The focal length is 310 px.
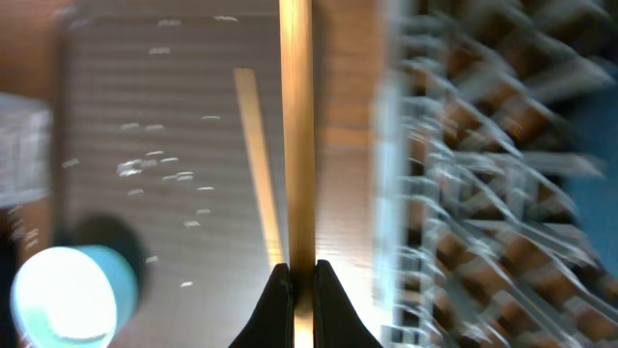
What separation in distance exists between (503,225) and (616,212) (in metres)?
0.08

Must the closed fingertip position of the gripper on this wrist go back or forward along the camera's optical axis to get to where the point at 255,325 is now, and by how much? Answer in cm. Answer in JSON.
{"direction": "back", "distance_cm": 3.0}

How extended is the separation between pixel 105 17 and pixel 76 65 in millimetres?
62

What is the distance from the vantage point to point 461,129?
26.7 centimetres

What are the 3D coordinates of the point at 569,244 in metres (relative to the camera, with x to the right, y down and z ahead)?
(0.212, 0.058, 0.250)

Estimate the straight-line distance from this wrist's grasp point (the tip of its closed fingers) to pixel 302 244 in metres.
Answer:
0.02

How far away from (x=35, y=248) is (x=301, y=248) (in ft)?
1.44

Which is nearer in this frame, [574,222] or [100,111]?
[574,222]

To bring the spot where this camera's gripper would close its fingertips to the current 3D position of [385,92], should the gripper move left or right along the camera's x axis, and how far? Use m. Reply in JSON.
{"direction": "right", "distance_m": 0.058}

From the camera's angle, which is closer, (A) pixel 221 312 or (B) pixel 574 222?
(B) pixel 574 222

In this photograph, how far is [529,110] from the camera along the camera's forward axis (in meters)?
0.25

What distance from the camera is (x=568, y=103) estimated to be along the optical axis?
0.24 metres

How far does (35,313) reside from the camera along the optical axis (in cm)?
33.4

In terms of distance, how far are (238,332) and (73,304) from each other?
7.50 inches

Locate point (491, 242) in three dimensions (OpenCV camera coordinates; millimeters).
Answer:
(155, 59, 262)

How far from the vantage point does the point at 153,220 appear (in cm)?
33.7

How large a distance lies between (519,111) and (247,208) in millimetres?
256

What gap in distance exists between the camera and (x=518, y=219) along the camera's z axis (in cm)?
25.3

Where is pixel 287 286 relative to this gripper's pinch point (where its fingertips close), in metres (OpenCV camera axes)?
(-0.005, -0.006, -0.015)

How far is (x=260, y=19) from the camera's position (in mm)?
301

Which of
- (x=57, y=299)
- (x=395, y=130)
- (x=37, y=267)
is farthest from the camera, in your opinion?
(x=57, y=299)

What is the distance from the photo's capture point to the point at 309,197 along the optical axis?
3.47 inches

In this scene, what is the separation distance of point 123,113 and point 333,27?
0.783ft

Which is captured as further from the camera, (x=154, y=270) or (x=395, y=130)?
(x=154, y=270)

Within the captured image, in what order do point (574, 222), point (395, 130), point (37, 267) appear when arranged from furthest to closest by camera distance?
point (37, 267), point (574, 222), point (395, 130)

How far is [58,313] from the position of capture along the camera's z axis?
345 millimetres

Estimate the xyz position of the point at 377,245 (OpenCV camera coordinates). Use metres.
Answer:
(0.067, 0.068, 0.294)
